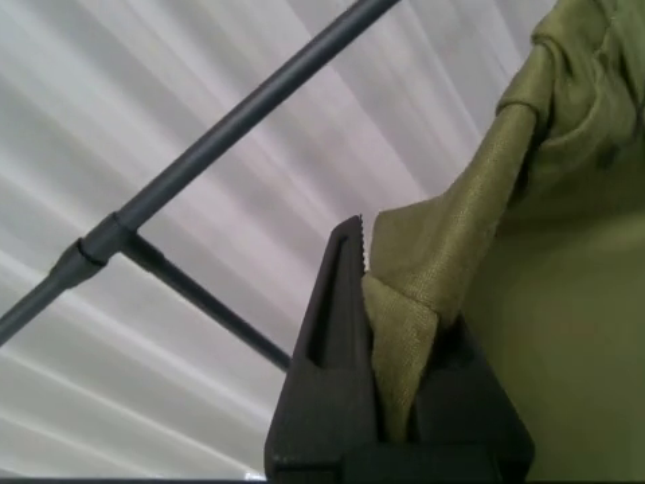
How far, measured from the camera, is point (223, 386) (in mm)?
1350

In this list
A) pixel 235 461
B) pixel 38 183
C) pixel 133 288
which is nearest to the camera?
pixel 38 183

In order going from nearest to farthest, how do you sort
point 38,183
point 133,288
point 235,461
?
point 38,183 < point 133,288 < point 235,461

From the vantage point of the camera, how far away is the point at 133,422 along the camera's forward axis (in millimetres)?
1290

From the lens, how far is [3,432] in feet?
3.80

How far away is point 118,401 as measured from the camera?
4.057ft

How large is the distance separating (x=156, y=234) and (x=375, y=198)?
1.877 feet

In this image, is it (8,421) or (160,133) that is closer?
(160,133)

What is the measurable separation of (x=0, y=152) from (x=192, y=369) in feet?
2.43

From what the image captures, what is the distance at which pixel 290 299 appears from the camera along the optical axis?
128.3 cm

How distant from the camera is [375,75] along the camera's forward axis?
1.03 m

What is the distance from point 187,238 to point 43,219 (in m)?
0.30

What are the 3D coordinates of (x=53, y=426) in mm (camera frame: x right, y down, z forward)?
(-738, 507, 1197)

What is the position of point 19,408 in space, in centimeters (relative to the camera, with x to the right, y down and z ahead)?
(-78.8, 43.3, 113.8)

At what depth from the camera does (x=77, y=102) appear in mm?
847

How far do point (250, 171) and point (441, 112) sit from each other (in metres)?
0.51

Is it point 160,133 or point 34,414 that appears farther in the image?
point 34,414

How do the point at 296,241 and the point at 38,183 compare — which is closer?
the point at 38,183

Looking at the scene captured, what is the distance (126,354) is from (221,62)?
804 millimetres

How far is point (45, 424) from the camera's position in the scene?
1184 millimetres

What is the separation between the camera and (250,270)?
1197mm

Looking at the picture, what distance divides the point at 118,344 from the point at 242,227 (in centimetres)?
46.2

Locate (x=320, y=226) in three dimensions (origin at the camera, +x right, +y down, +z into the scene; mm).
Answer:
(-4, -43, 1185)
